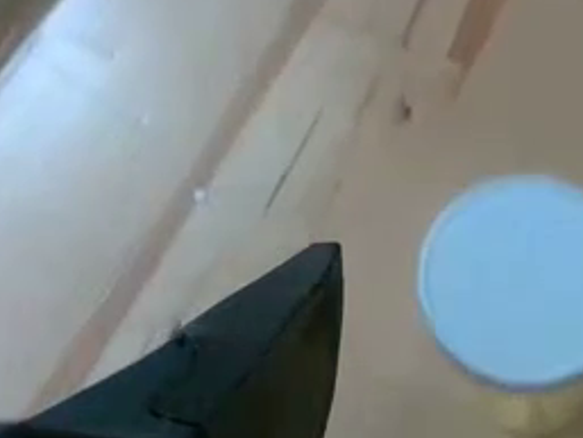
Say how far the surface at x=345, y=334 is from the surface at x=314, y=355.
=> 2.5 inches.
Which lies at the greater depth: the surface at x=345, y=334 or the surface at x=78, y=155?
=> The surface at x=78, y=155.
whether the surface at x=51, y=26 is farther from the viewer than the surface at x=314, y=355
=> Yes.
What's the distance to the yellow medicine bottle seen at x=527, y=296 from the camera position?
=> 3.3 inches.
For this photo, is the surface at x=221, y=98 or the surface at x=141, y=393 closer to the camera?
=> The surface at x=141, y=393.
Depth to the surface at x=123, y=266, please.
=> 6.8 inches.
